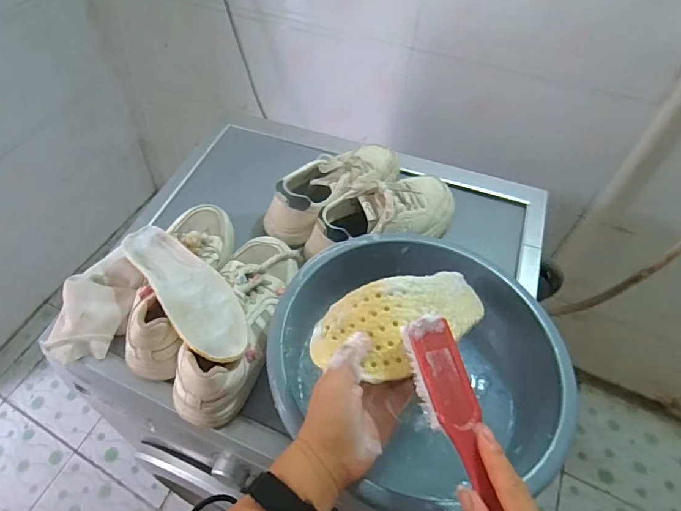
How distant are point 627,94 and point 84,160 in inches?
58.17

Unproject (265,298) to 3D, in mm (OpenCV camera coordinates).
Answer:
(-99, 53, 577)

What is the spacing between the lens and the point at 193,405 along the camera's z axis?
0.489 m

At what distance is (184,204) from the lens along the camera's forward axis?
74.7cm

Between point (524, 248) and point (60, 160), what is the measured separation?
4.466 ft

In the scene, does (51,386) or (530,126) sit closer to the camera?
(530,126)

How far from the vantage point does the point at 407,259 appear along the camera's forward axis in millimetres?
590

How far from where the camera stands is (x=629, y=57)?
86.9 centimetres

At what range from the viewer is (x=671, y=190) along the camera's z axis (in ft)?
3.319

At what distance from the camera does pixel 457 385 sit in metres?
0.387

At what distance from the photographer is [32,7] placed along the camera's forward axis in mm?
1100

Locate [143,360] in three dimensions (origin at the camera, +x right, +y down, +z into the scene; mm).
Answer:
(-233, 122, 517)

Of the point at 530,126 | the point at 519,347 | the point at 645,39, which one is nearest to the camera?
the point at 519,347

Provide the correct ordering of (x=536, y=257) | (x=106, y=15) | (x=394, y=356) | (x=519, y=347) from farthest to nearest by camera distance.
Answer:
(x=106, y=15), (x=536, y=257), (x=519, y=347), (x=394, y=356)

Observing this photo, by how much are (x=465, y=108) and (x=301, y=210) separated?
563 mm

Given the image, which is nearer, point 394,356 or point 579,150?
point 394,356

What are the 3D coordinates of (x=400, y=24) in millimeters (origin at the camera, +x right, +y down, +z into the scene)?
(118, -485, 962)

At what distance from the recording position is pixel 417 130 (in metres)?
1.097

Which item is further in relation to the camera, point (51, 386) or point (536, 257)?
point (51, 386)

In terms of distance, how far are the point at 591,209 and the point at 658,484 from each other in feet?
2.730

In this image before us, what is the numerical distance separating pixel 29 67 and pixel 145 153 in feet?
1.650

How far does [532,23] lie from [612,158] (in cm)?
32.4

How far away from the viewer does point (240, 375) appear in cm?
50.5
